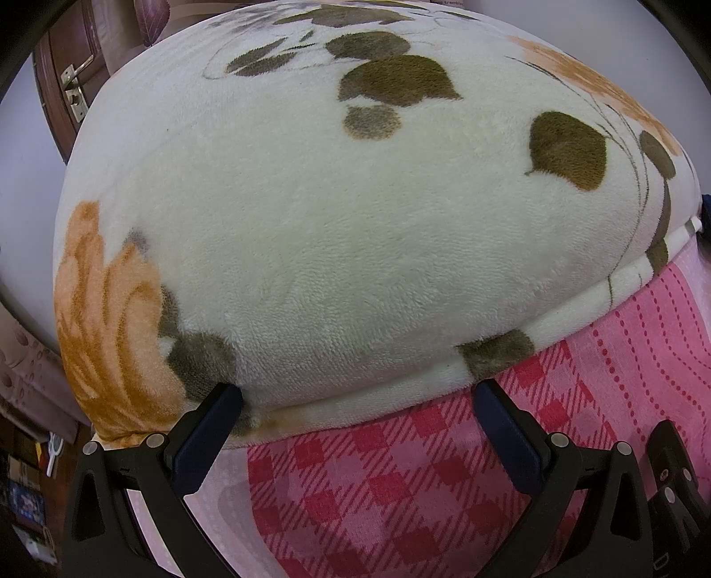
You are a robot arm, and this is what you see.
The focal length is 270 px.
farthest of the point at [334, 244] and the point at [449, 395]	point at [449, 395]
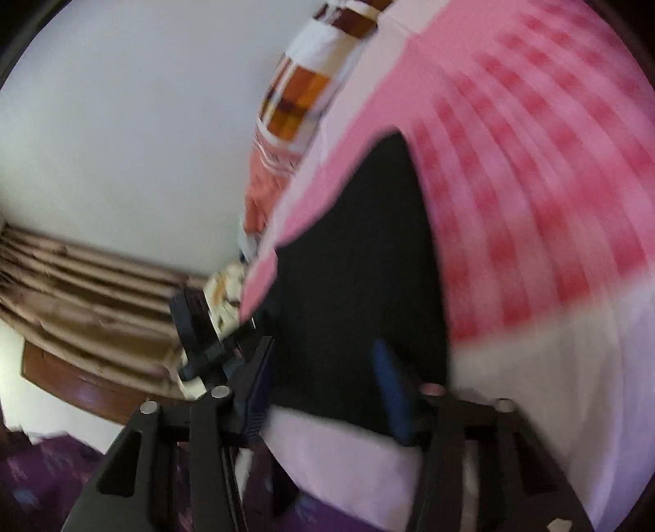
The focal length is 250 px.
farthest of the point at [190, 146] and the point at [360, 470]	point at [190, 146]
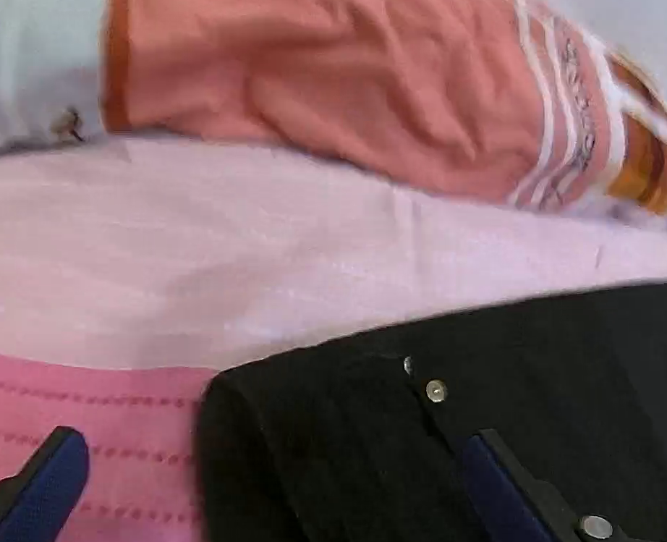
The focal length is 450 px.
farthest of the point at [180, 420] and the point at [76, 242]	point at [76, 242]
